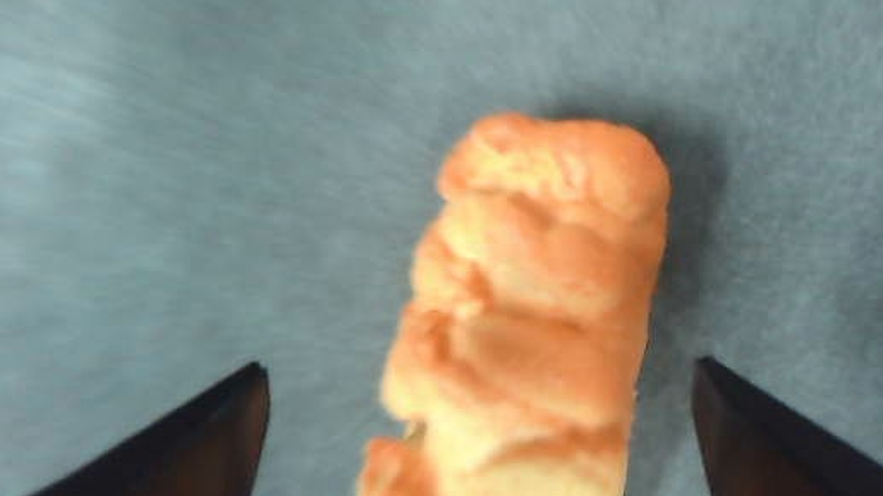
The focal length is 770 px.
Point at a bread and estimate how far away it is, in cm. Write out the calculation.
Position in the image: (517, 349)
Endpoints: (398, 332), (635, 390)
Size in pixels = √((635 - 398)² + (390 - 332)²) = 244 px
True size ≈ 5.3 cm
Distance = focal length · true size / size in pixels = 770 · 5.3 / 244 = 16.7 cm
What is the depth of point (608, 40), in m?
0.21
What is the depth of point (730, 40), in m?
0.20
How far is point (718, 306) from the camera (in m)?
0.19
